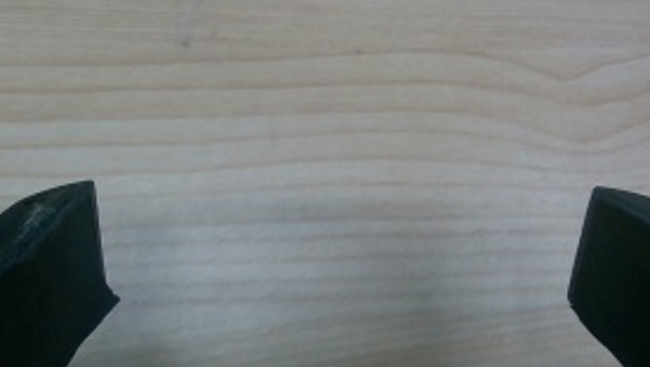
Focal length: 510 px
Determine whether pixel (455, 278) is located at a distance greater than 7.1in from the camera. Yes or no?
no
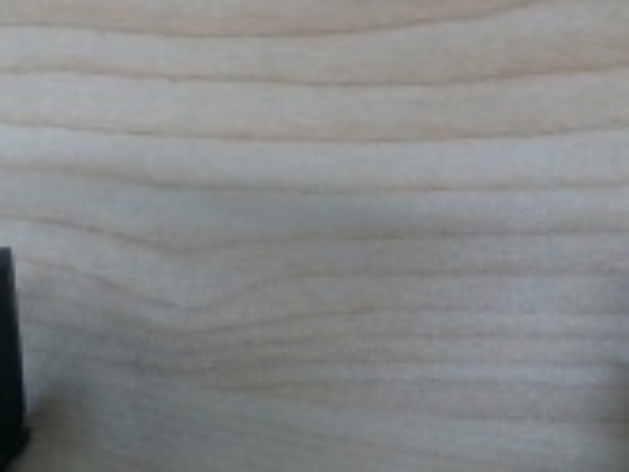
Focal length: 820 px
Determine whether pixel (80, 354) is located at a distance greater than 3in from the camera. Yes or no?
yes
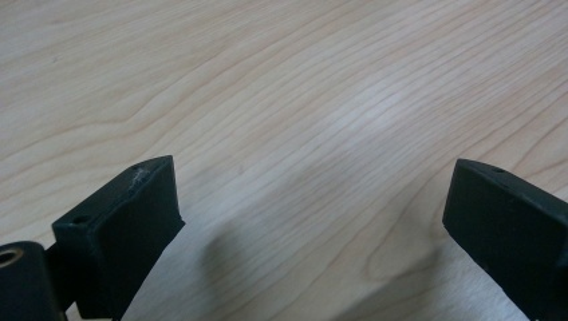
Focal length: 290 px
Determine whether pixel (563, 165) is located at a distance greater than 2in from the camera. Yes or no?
yes
